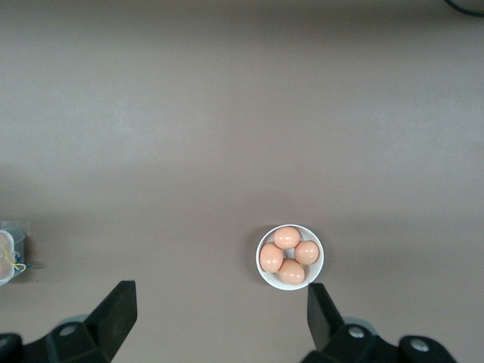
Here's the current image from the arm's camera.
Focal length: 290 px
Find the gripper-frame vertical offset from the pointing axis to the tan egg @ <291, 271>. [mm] Down by 135 millimeters
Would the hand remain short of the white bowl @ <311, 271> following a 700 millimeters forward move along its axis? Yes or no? No
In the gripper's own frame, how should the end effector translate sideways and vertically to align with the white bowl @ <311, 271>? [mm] Right by 136 millimeters, down by 141 millimeters
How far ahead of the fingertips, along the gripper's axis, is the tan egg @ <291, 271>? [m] 0.331 meters
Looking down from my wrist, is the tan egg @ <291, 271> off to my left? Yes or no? No
